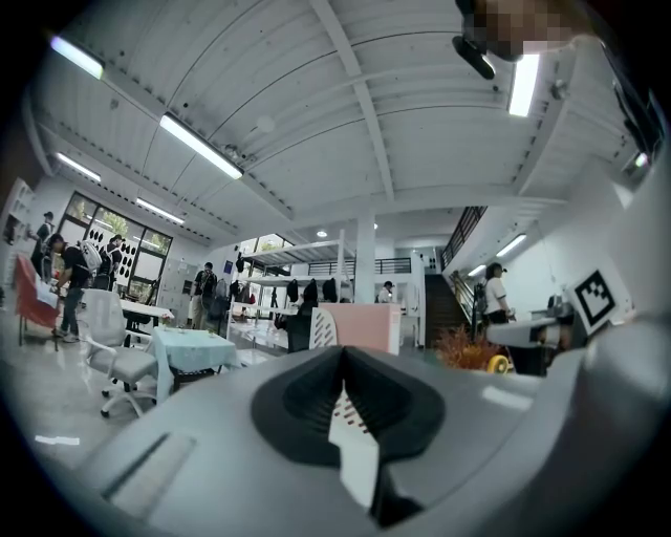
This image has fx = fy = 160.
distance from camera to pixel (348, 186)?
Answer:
~2251 millimetres
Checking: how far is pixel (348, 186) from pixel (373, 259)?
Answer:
~1189 millimetres
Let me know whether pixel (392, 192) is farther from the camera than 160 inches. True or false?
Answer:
False
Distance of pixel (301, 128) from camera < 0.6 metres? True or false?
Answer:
False
